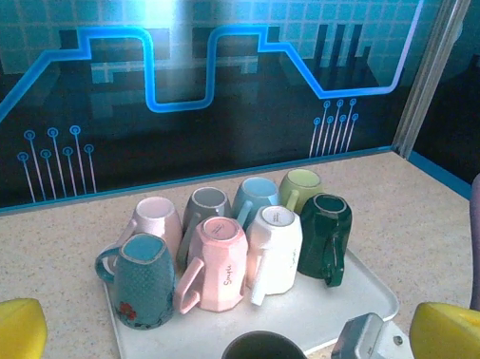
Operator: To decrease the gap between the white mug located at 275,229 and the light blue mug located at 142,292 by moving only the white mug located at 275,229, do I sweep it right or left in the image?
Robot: left
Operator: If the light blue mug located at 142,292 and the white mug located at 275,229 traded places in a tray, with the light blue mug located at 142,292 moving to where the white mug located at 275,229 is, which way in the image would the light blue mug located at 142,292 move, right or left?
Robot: right
